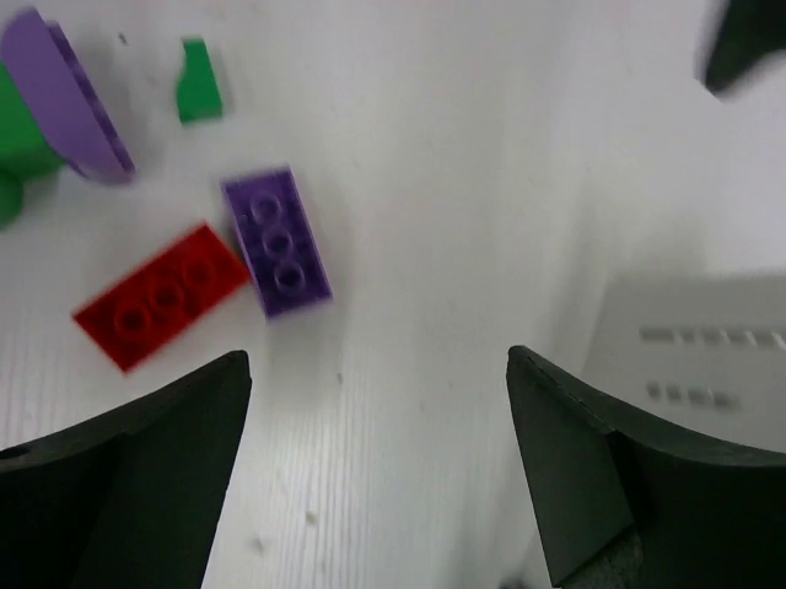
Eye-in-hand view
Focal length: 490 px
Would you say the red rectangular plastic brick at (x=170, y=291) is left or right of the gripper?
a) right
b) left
b)
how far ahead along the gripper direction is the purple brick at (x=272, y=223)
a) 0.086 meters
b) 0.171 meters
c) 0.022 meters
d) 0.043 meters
a)
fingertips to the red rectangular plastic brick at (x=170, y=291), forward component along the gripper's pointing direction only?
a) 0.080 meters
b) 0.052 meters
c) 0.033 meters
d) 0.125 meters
b)
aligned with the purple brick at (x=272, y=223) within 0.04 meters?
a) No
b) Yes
a)
